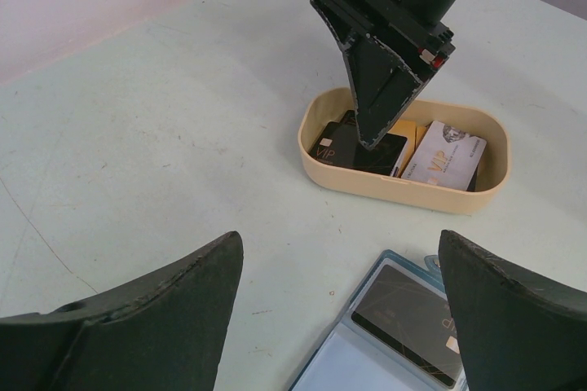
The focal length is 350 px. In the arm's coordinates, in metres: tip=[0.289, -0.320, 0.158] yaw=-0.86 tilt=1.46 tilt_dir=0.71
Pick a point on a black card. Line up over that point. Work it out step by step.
Black card: pixel (401, 313)
Where the gripper would land: (340, 322)
Gap right in the picture ≈ 0.047 m
Gap up in the picture ≈ 0.006 m
Picture right, in the arm's axes = (cos(yaw), sin(yaw)) = (cos(-0.86), sin(-0.86)) = (0.652, -0.758)
Picture up, in the arm's axes = (-sin(yaw), cos(yaw)) = (0.758, 0.652)
Move = gap right * picture right + gap up * picture up = 0.047 * (0.652, -0.758) + 0.006 * (0.758, 0.652) = (0.035, -0.032) m
New position = tip + move = (0.289, -0.320) + (0.035, -0.032) = (0.324, -0.352) m
Length of the move = sqrt(0.035^2 + (-0.032)^2) = 0.047 m
Lined up before moving (within 0.02 m)? 0.047 >= 0.02, so no
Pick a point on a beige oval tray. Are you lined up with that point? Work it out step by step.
Beige oval tray: pixel (369, 185)
Where the gripper would land: (340, 322)
Gap right in the picture ≈ 0.025 m
Gap up in the picture ≈ 0.110 m
Picture right, in the arm's axes = (cos(yaw), sin(yaw)) = (cos(-0.86), sin(-0.86)) = (0.652, -0.758)
Picture up, in the arm's axes = (-sin(yaw), cos(yaw)) = (0.758, 0.652)
Move = gap right * picture right + gap up * picture up = 0.025 * (0.652, -0.758) + 0.110 * (0.758, 0.652) = (0.100, 0.053) m
New position = tip + move = (0.289, -0.320) + (0.100, 0.053) = (0.389, -0.267) m
Length of the move = sqrt(0.100^2 + 0.053^2) = 0.113 m
Lined up (within 0.02 m)? 0.113 >= 0.02, so no
